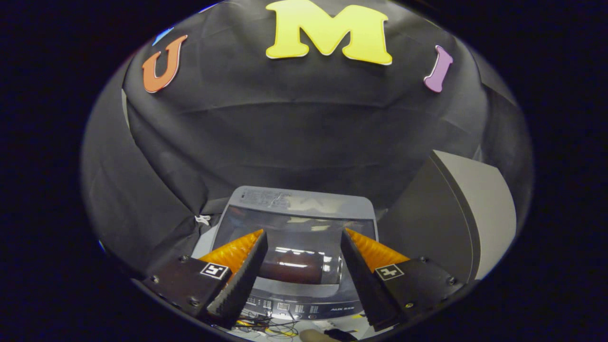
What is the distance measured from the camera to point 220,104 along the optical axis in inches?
16.57

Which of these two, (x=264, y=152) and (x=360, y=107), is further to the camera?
(x=264, y=152)

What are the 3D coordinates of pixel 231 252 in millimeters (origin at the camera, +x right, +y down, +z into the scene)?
(-61, 73, 95)

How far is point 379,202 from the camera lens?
95.3 cm

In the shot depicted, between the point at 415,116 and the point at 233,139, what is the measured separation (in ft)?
2.434

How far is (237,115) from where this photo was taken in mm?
468

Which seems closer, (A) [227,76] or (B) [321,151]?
(A) [227,76]

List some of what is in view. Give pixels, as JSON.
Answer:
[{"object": "washing machine", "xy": [299, 303]}]

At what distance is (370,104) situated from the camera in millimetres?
441

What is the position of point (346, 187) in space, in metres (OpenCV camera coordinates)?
(0.204, 0.094, 0.810)

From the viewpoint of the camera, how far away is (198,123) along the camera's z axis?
467mm

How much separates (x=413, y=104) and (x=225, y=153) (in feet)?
2.676

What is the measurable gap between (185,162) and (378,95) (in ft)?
3.175

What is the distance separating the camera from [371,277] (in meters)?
0.065

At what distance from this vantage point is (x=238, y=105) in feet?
1.428

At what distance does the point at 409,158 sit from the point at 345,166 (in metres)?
0.341

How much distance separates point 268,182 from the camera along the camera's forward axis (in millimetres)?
764

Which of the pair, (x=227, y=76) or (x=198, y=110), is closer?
(x=227, y=76)
